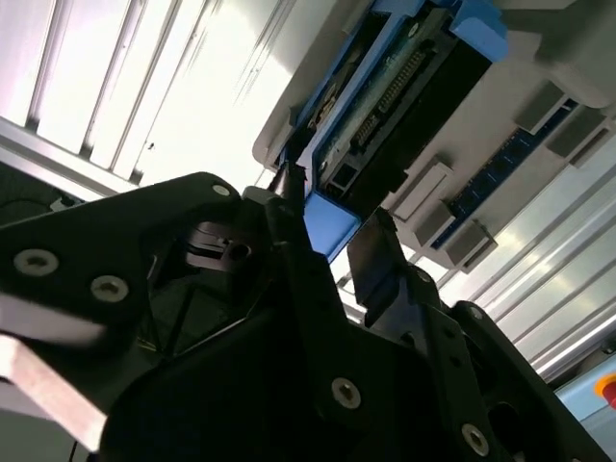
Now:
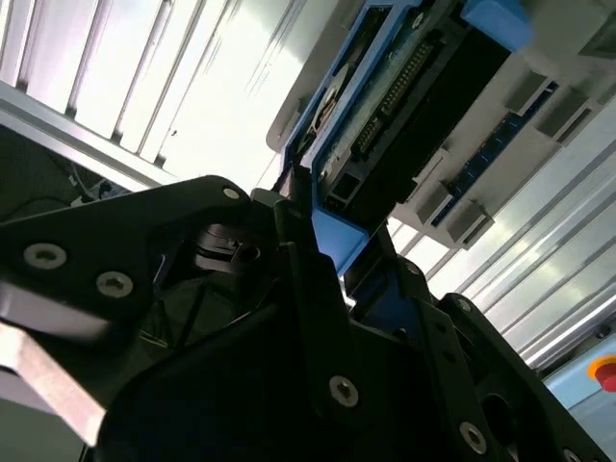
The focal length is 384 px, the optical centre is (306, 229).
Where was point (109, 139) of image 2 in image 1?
[77, 154]
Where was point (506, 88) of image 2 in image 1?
[517, 99]
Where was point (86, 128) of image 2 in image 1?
[50, 142]
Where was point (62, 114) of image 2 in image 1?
[21, 127]
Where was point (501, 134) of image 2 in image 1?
[511, 152]
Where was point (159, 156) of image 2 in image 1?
[135, 171]
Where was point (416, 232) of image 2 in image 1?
[414, 253]
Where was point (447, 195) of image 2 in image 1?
[449, 217]
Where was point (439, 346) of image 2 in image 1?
on the gripper
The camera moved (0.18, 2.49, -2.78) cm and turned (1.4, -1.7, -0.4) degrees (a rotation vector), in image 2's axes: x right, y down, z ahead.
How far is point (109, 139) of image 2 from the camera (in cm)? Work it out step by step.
In image 1: (77, 154)
Lens distortion: small
Corrected for the turn = (77, 154) rotated by (-1.4, 1.7, 0.4) degrees = (94, 163)
Shift in y = 163 - 139 = 24 px
Pixels from centre = 163 - 229 = -66 px
Depth = (focal length × move down - pixels from centre × move ahead) / shift = (384 × 2.49 - (-66) × (-2.78)) / 24 = (956.16 - 183.48) / 24 = 772.68 / 24 = 32.2 cm
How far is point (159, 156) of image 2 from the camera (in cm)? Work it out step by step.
In image 1: (135, 171)
Lens distortion: small
Corrected for the turn = (135, 171) rotated by (-1.4, 1.7, 0.4) degrees = (149, 180)
Shift in y = 180 - 156 = 24 px
Pixels from centre = 180 - 229 = -49 px
Depth = (focal length × move down - pixels from centre × move ahead) / shift = (384 × 2.49 - (-49) × (-2.78)) / 24 = (956.16 - 136.22) / 24 = 819.94 / 24 = 34.2 cm
